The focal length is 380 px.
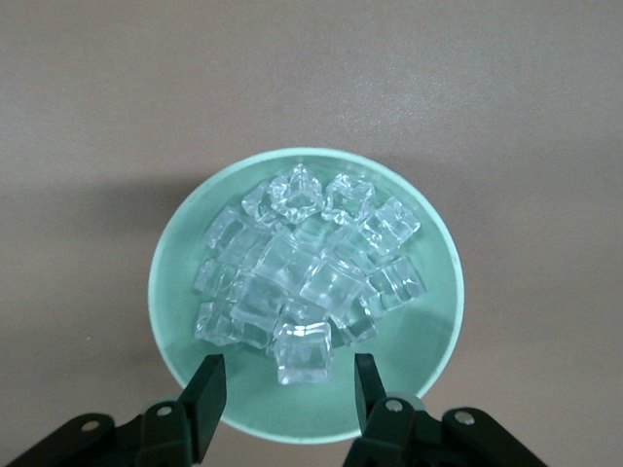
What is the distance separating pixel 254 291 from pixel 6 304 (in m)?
0.153

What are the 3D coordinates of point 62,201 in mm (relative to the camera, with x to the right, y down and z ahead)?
(-137, -18, 203)

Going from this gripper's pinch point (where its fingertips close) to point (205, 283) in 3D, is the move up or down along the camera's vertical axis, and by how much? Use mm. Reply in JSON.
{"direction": "up", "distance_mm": 36}

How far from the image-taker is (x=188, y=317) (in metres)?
0.178

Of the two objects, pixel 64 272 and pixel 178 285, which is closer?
pixel 178 285

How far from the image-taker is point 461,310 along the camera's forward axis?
160 millimetres

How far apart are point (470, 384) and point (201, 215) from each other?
18.6cm

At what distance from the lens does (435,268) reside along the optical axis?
0.165 meters

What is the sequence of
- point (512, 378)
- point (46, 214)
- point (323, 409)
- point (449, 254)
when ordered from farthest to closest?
point (512, 378)
point (46, 214)
point (323, 409)
point (449, 254)

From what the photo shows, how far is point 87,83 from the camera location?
190 mm

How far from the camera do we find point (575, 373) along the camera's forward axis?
0.224 metres

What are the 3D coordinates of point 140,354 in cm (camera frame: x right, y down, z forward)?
(-10.3, 7.1, 22.3)

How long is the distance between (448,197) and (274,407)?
140mm

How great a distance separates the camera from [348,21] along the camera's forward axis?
0.605 feet

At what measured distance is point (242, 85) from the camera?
7.51 inches

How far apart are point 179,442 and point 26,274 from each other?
0.586 feet

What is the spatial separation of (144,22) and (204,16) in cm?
3.0

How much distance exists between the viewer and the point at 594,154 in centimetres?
19.8

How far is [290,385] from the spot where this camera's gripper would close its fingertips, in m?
0.029

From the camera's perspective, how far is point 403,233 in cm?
16.8

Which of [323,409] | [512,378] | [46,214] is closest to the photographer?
[323,409]

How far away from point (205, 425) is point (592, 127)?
22.9 cm

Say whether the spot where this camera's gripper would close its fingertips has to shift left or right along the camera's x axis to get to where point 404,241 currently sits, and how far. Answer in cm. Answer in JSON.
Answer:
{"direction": "right", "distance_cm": 5.2}

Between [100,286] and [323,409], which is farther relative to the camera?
[100,286]

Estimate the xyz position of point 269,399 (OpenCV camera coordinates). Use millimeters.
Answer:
(-22, 80, 183)

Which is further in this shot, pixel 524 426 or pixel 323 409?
pixel 524 426

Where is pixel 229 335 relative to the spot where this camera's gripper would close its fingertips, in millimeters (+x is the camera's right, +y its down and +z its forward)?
(-31, -10, 21)
